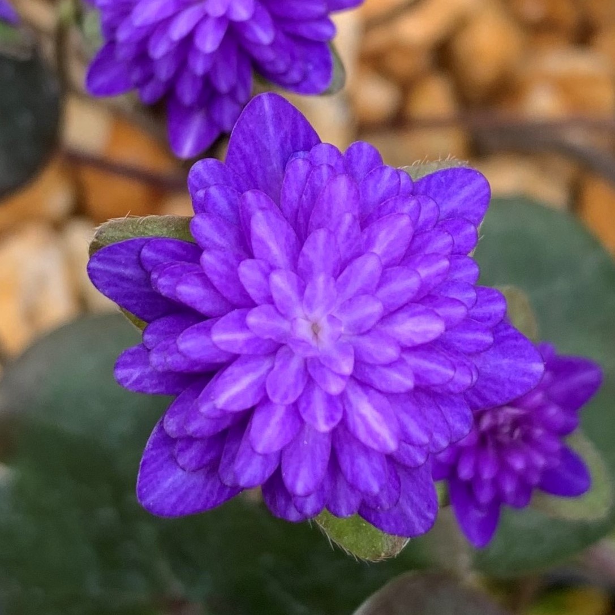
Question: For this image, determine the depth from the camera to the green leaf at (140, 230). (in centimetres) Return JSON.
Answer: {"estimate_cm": 8.1}

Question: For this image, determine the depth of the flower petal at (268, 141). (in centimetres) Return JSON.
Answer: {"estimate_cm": 8.1}

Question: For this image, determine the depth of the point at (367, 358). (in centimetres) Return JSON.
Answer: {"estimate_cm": 7.6}

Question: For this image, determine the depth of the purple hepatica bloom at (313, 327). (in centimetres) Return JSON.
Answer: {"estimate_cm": 7.7}

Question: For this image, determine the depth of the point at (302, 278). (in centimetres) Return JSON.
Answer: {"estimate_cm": 7.7}

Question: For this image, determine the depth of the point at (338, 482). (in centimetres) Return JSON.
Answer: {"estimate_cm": 7.9}

